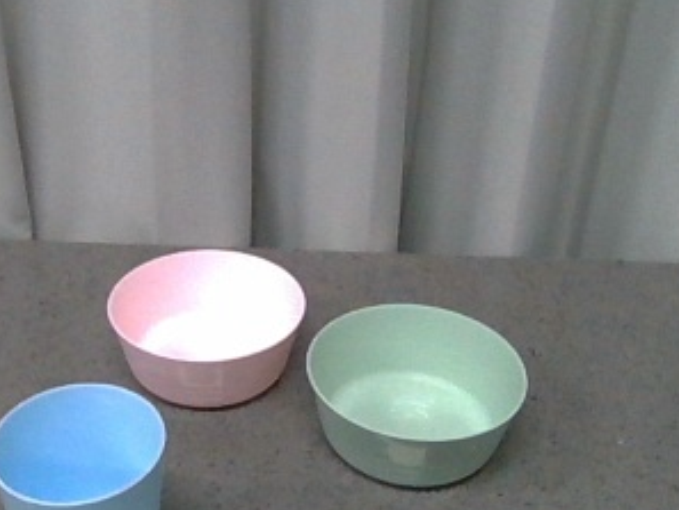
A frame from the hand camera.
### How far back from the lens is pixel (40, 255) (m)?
0.680 m

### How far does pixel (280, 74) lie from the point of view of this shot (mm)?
665 mm

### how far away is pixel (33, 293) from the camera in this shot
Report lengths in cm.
63.2 cm

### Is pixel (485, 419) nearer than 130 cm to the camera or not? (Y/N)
Y

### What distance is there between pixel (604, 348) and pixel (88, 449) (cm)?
35.2 cm

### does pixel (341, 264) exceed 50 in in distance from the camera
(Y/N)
N

